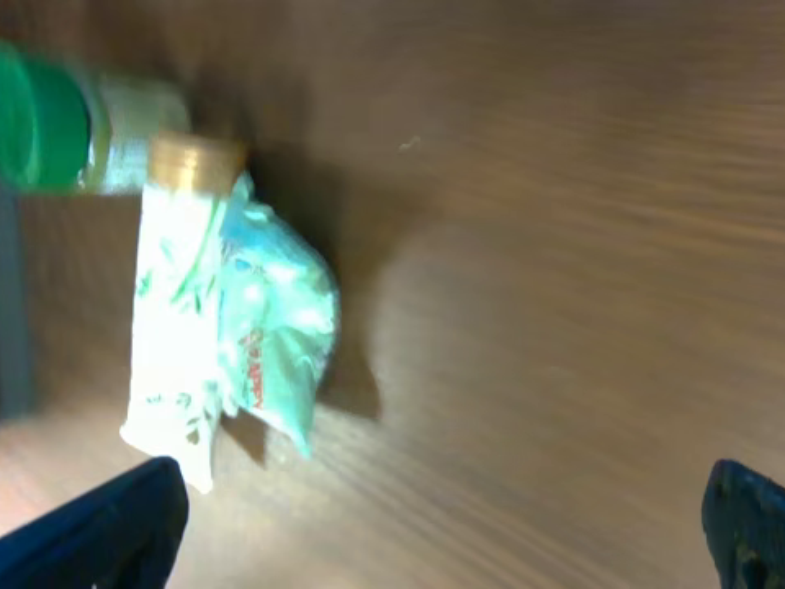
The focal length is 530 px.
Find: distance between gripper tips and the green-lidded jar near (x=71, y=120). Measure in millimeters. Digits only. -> 272
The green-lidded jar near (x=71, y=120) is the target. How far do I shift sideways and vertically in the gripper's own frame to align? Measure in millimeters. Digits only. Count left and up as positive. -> (183, 41)
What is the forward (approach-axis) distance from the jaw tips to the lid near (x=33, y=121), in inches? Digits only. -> 7.4
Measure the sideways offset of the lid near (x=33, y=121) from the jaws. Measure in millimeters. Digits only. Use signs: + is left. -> 196
